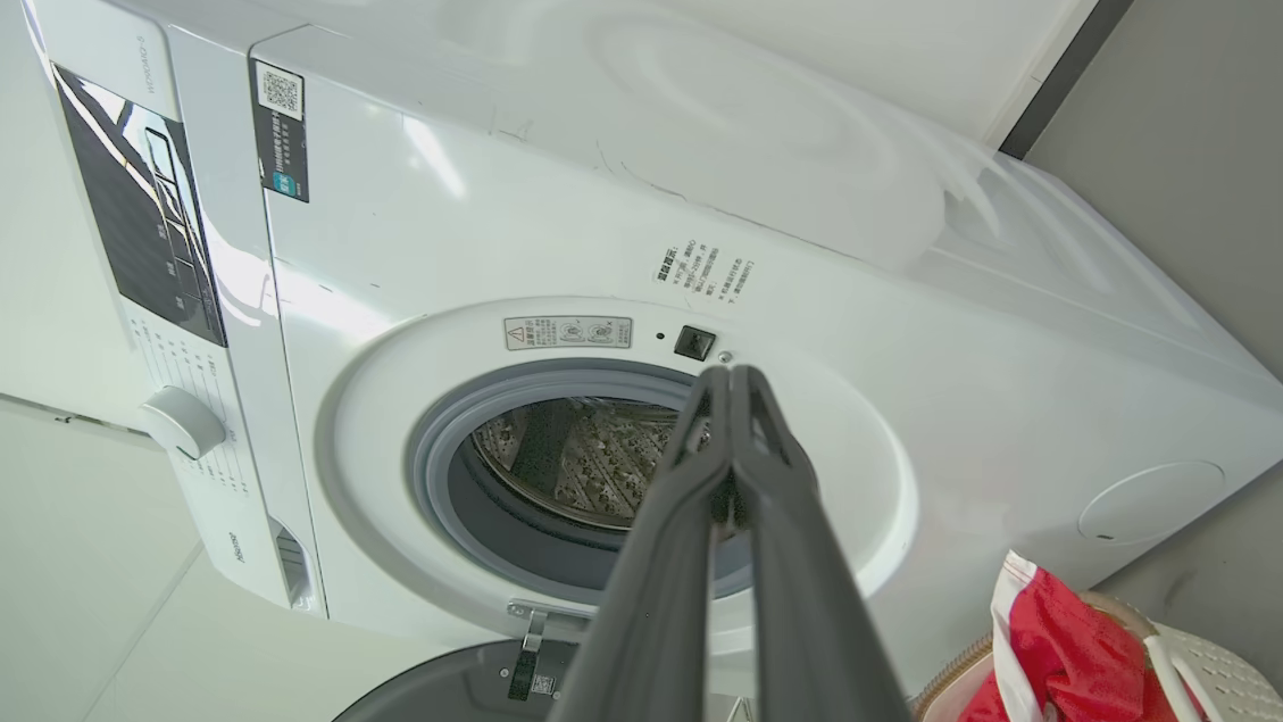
Judging by the image, how wide do you think the white dial at column 182, row 418 is? (in m)
0.054 metres
Which of the two, the black control panel at column 125, row 209 or the white dial at column 182, row 418, is further from the camera?
the white dial
Give the 3D distance separating the white dial at column 182, row 418 and the black control panel at column 125, row 209. (in m)
0.169 metres
